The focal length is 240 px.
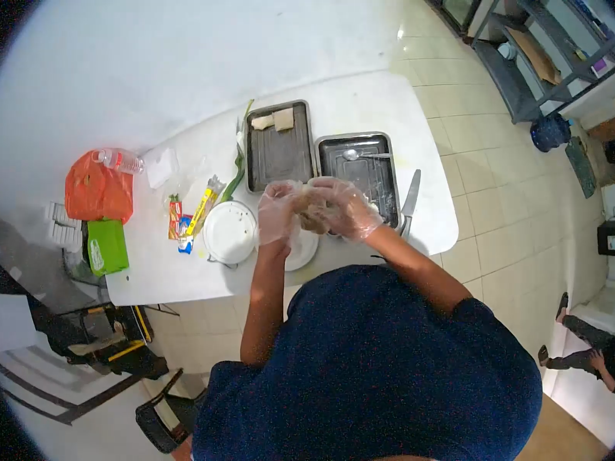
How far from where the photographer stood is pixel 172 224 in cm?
90.7

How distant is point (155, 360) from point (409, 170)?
250.4 cm

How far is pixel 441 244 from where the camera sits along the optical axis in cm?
70.5

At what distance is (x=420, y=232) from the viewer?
718mm

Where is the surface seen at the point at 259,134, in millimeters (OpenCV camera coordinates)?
(-189, -367, 845)

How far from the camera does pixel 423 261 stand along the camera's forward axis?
1.333 ft

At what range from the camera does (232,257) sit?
83.6 centimetres

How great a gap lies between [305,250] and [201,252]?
0.428 meters

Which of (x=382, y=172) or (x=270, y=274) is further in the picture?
(x=382, y=172)

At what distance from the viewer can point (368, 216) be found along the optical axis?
428mm

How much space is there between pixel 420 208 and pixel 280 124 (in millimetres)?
589

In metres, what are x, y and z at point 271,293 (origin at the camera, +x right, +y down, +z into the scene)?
(-0.067, 0.116, 0.422)

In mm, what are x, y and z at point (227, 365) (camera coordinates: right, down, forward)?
(-167, 272, 403)

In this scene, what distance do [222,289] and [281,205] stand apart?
588 mm

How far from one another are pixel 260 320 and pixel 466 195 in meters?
1.539

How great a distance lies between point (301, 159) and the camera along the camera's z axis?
2.671 feet

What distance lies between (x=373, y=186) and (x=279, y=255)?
18.90 inches

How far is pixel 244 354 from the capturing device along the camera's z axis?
0.413m

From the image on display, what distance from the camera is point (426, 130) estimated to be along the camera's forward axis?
70.9 cm
